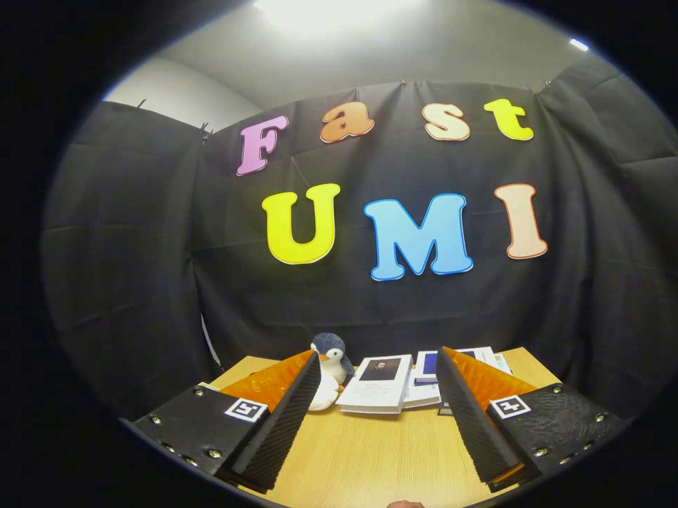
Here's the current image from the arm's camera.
Prompt: How far from the camera would you say the plush penguin located at (331, 371) is? Use centimeters. Number only.
Response: 61.1

Prompt: which one closer to camera, point (560, 214) or point (261, 291)?
Response: point (560, 214)

Prompt: Quick one: depth of point (431, 245)? Use centimeters. Number only.
Response: 73.4

Prompt: Find the distance between point (500, 257) and the camera. Use centimeters. Number only.
Response: 65.5

Prompt: Hey, which is nearer the camera, point (398, 389) or point (221, 380)?
Response: point (398, 389)

